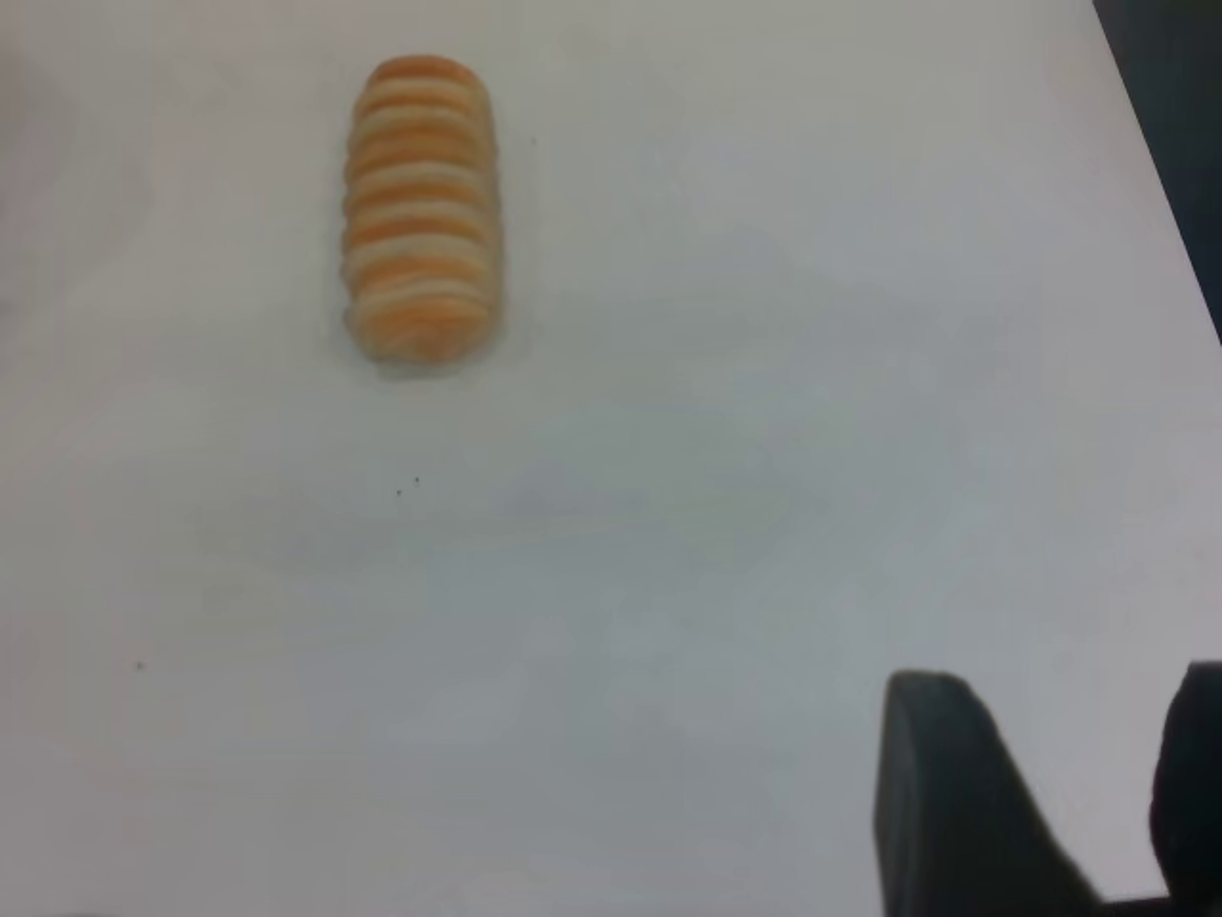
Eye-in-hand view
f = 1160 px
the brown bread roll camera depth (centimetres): 46.0
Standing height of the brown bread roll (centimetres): 4.6
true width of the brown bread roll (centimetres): 6.3
